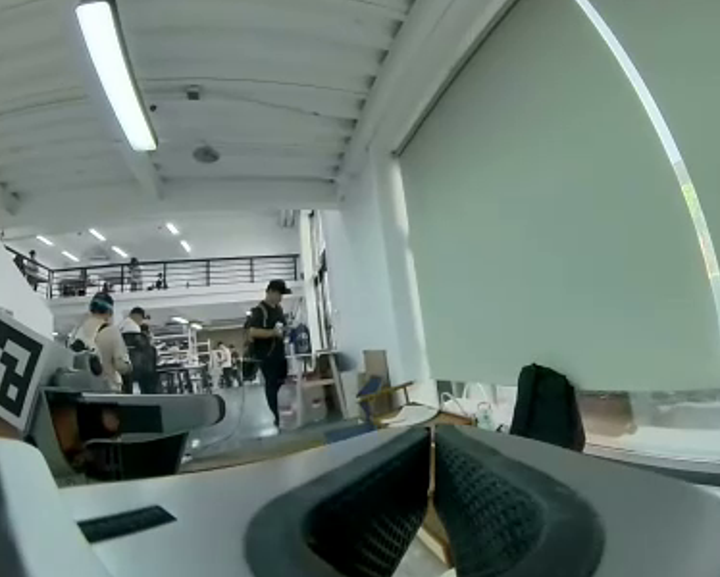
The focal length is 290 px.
Guess how far the point at column 364, row 360 is from the lens. Answer: 274cm.
what is distance between the point at column 468, row 277 and the point at column 461, row 358 Answer: 49cm.
Give an estimate of the distance between the point at column 295, row 410 and the point at column 280, row 218. Answer: 320cm.
Which of the point at column 565, row 333 and the point at column 461, row 358 is at the front, depth-wise? Answer: The point at column 565, row 333.
